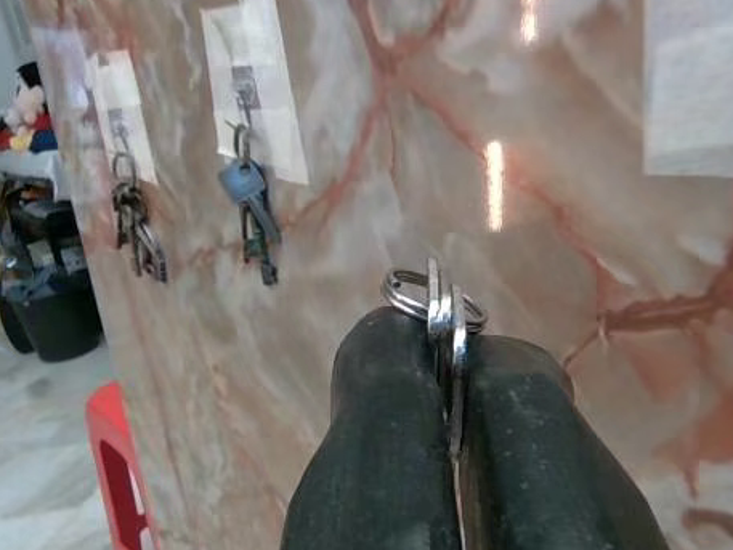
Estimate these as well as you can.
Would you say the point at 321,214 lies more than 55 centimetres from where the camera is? no
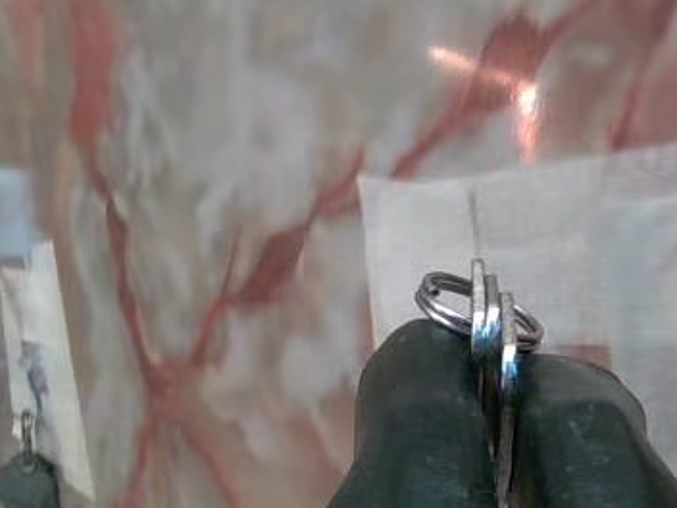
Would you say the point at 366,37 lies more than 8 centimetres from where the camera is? yes
